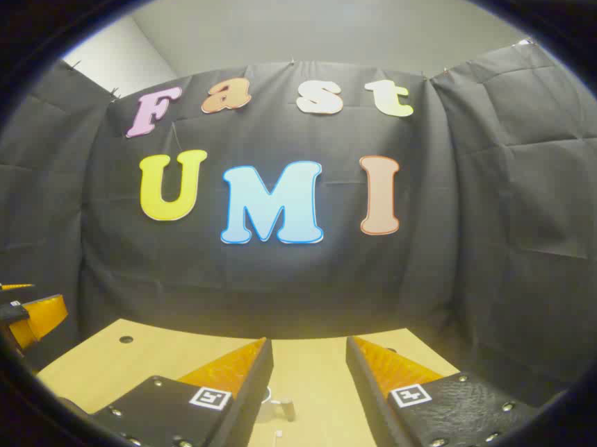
In this picture, how far from the camera is point (x=308, y=321), in mm?
728
What is the depth value of point (x=479, y=253), in mm?
612
Taking 400mm as the threshold, is point (x=258, y=252) beyond it from the camera? (yes/no)
yes
